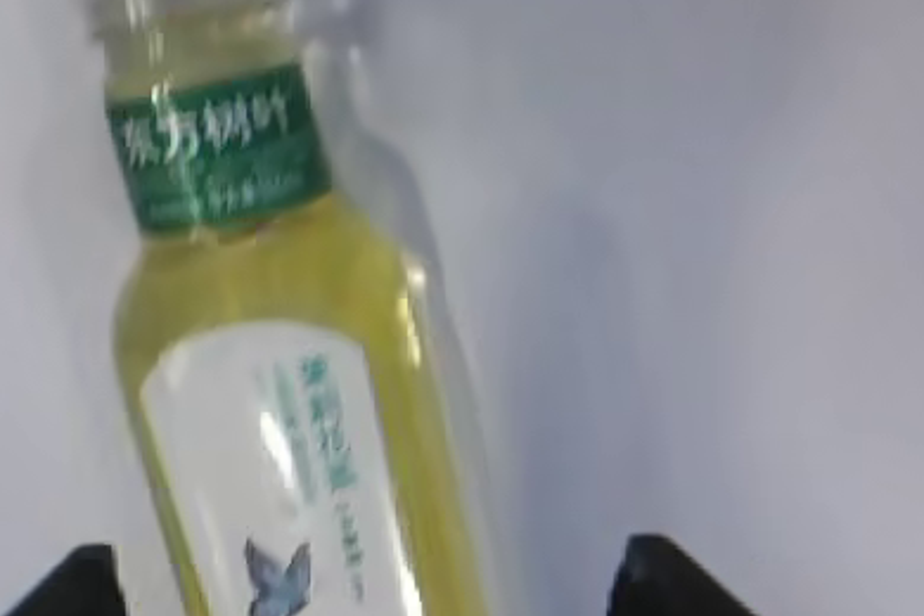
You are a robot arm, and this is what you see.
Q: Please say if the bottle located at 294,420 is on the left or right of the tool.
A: Left, I think.
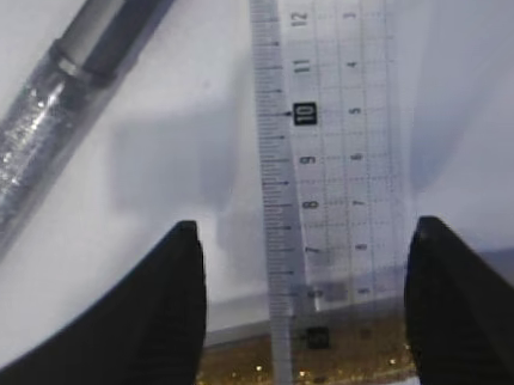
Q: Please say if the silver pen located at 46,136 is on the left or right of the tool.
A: Left, I think.
